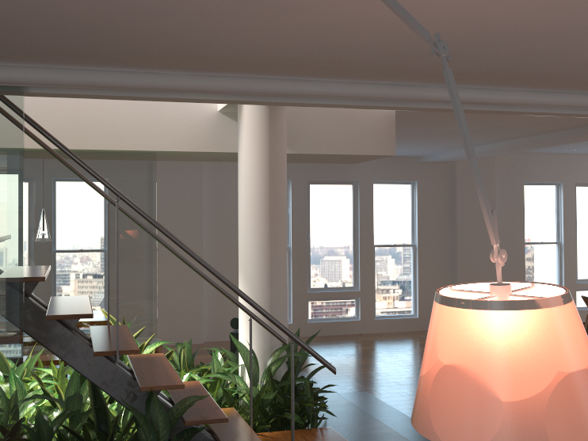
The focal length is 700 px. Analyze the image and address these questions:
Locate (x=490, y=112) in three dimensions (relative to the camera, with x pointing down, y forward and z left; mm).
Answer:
(-528, 3477, -958)

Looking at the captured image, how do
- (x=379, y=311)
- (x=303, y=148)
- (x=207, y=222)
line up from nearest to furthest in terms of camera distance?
1. (x=303, y=148)
2. (x=207, y=222)
3. (x=379, y=311)

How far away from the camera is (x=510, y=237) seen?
11579 millimetres

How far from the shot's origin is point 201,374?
5487 mm

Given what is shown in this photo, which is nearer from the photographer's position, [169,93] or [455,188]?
[169,93]

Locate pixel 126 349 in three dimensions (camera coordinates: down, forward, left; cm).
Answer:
(57, 308, 74)

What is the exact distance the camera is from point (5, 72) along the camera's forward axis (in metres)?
2.58

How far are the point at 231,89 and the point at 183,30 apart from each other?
69cm

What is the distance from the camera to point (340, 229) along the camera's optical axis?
35.3 feet

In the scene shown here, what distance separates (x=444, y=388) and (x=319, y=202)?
9.49m

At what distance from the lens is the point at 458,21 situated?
2127 mm

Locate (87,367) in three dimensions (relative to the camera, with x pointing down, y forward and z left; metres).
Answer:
(0.69, 3.25, 0.96)

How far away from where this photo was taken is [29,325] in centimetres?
318

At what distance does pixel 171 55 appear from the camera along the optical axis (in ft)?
8.21

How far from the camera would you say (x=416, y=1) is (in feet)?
6.31

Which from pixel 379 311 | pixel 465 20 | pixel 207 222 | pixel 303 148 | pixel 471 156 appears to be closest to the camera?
pixel 471 156

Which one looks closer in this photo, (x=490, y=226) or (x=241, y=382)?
(x=490, y=226)

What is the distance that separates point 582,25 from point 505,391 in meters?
1.49

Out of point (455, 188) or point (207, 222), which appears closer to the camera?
point (207, 222)

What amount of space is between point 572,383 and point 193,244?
8.94 metres

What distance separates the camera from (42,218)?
504 cm

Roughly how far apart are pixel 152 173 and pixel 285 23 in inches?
132

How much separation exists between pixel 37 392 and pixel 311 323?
699cm
